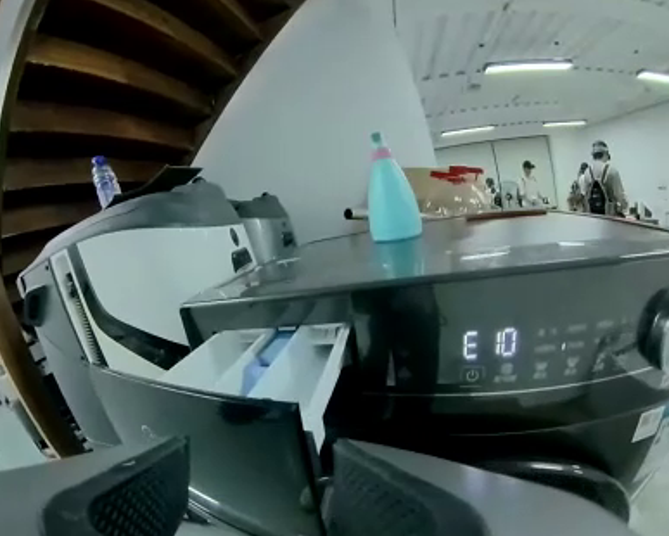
Question: Looking at this photo, what's the depth of point (237, 196)?
Answer: 169.1 cm

Question: depth from camera for point (76, 234)
Answer: 41.0 cm

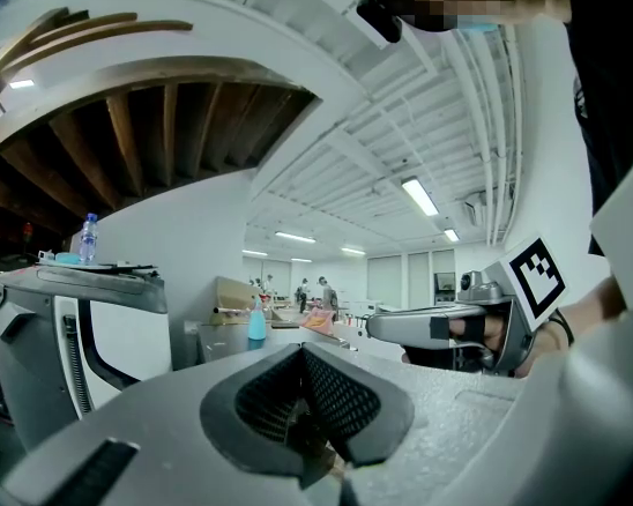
Question: Looking at this photo, what's the depth of point (342, 172)?
Answer: 232.9 cm

Question: depth from camera for point (315, 103)
Answer: 112.6 cm

